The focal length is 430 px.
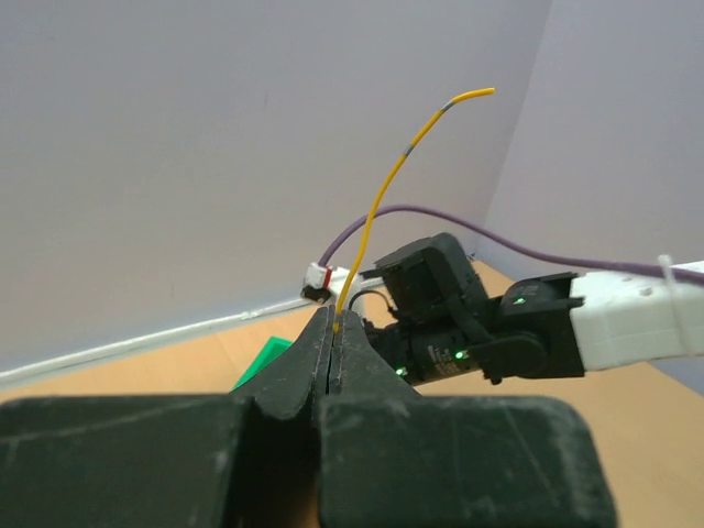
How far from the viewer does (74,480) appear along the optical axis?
0.031m

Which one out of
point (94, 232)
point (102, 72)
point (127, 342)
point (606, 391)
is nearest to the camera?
point (102, 72)

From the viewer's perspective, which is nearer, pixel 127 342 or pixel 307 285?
pixel 307 285

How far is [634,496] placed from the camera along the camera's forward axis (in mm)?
487

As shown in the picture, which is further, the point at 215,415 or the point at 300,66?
the point at 300,66

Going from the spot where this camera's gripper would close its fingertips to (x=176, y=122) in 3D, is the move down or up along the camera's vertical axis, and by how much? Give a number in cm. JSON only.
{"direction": "up", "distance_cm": 18.9}

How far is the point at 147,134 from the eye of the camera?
489mm

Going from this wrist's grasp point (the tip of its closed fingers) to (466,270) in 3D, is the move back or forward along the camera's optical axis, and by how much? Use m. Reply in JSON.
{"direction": "forward", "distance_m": 0.199}

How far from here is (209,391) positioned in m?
0.541

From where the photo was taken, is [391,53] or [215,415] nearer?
[215,415]

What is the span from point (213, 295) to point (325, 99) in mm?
328

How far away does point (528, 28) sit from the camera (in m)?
0.739

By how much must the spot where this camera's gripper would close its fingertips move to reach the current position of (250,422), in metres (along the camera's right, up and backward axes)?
(-0.004, 0.002, 0.110)

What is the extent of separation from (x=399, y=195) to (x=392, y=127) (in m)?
0.128

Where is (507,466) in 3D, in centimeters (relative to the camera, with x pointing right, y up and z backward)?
(1.1, -1.4, -3.1)

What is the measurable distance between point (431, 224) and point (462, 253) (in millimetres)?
517

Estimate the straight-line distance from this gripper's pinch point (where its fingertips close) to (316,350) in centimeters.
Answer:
4.6

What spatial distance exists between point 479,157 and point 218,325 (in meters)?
0.572

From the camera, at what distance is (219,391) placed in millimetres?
543

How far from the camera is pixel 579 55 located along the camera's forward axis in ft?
2.392

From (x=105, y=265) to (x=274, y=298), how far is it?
0.863 ft

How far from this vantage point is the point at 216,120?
524mm

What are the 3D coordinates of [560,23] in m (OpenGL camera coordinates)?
(0.358, 0.430, -0.742)

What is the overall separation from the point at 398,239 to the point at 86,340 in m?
0.533

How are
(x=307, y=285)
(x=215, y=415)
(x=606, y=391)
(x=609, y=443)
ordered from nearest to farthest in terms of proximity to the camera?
(x=215, y=415) < (x=307, y=285) < (x=609, y=443) < (x=606, y=391)

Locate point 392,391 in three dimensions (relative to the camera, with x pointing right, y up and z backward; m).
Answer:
(0.007, -0.022, -0.079)

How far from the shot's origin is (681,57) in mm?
618
